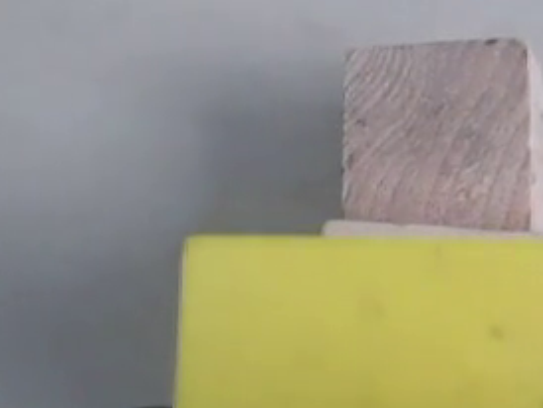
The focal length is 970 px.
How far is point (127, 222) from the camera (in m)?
0.326
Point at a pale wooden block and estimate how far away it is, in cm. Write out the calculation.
Location: (444, 119)
Edge pixels: (345, 135), (540, 135)
Apparent size = 540 − 345 = 195 px
Physical size ≈ 5.2 cm
Distance from the camera = focal length × physical size / apparent size = 970 × 5.2 / 195 = 25.9 cm
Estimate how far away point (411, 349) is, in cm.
11.4
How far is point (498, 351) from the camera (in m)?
0.113
